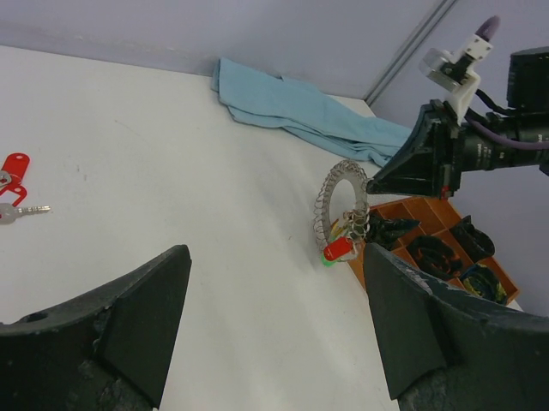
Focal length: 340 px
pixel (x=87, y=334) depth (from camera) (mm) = 69
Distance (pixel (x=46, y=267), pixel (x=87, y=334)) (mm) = 341
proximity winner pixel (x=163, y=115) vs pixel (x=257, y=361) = pixel (x=257, y=361)
